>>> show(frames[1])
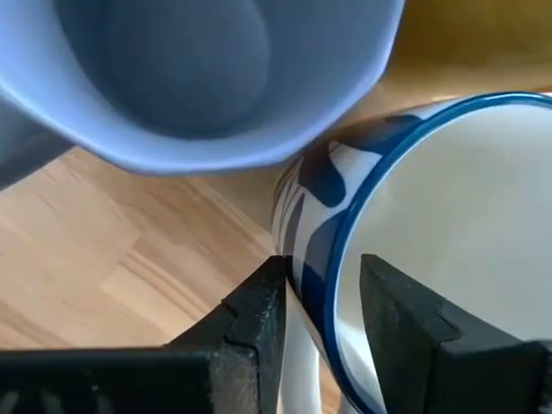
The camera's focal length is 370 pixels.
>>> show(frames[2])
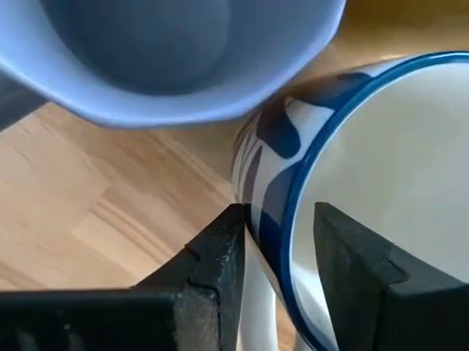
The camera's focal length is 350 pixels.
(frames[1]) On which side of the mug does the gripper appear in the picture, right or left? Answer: Right
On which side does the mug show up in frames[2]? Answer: Left
